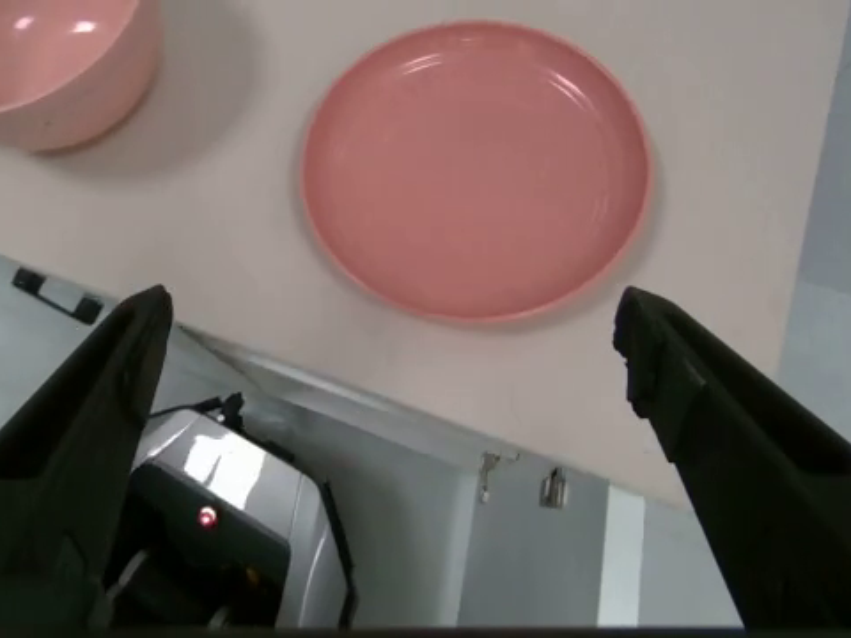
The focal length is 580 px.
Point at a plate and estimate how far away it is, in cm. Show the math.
Position in the image: (477, 167)
Opposite edges: (300, 171), (651, 171)
Apparent span = 651 - 300 = 351 px
Real span ≈ 17.5 cm
Distance = focal length * real span / apparent span = 580 * 17.5 / 351 = 28.9 cm
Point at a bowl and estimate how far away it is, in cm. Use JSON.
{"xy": [16, 64], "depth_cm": 35.8}
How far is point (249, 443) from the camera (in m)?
0.863
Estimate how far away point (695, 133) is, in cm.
30.1
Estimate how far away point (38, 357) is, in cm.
117.8
